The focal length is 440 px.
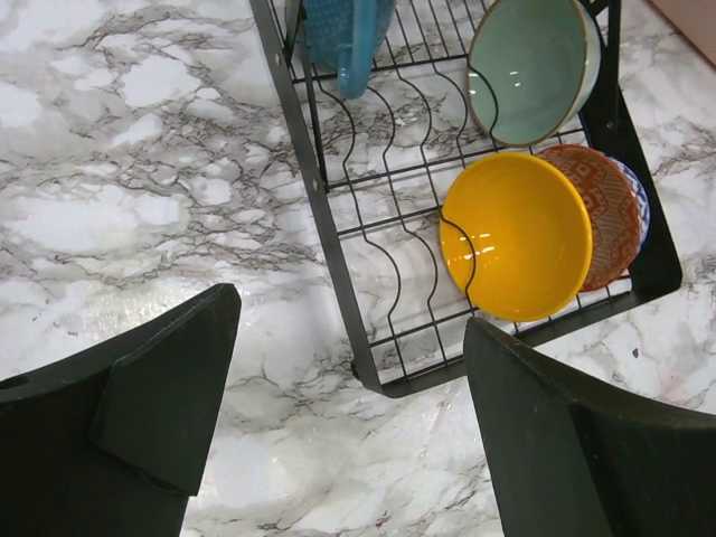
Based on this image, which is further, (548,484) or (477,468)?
(477,468)

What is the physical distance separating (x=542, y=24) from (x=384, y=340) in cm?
26.8

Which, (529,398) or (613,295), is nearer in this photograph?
(529,398)

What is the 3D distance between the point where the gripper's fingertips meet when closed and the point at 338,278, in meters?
0.193

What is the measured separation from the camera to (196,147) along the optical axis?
343 mm

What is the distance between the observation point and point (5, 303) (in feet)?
0.976

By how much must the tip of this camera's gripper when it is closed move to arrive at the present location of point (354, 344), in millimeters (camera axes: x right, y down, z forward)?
(1, 36, 194)

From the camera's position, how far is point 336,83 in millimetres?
380

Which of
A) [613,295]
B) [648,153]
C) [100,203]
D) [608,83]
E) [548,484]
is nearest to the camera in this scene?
[548,484]

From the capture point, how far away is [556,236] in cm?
30.3

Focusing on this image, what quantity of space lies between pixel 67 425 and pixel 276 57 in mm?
301

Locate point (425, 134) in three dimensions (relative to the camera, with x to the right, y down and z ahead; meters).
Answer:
(0.059, -0.126, 0.397)

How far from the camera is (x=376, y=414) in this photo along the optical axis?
0.355 meters

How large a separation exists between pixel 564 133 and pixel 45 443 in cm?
45.2

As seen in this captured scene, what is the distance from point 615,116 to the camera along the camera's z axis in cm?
37.7

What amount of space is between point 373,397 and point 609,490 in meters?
0.303

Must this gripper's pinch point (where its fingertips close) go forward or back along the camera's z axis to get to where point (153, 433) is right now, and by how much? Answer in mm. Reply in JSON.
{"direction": "back", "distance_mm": 54}

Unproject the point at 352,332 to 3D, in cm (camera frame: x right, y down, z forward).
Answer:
(-0.6, 4.6, 34.0)

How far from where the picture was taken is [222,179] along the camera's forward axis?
0.346m

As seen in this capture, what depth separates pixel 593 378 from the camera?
0.091 meters

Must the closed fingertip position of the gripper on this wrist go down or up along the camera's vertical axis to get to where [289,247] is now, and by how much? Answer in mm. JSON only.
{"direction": "up", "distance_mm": 40}

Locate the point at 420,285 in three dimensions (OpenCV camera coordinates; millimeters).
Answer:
(51, 10, 377)

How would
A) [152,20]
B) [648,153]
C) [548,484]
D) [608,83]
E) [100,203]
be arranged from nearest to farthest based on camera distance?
[548,484] → [100,203] → [152,20] → [608,83] → [648,153]

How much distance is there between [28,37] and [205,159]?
15.2 cm

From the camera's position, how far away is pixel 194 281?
33.1 centimetres

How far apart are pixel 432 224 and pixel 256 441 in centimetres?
22.9
